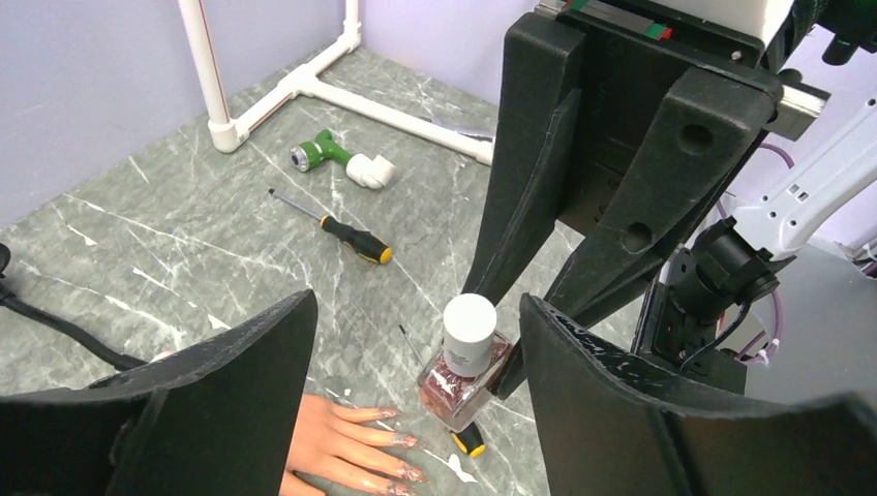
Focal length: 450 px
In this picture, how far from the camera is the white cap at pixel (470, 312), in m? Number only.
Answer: 0.130
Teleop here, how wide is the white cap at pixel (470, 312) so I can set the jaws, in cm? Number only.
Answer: 1.3
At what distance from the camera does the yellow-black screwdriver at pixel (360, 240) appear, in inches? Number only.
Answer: 21.6
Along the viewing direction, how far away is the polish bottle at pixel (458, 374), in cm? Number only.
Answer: 15.0
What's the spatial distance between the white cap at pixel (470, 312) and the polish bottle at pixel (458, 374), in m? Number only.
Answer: 0.031
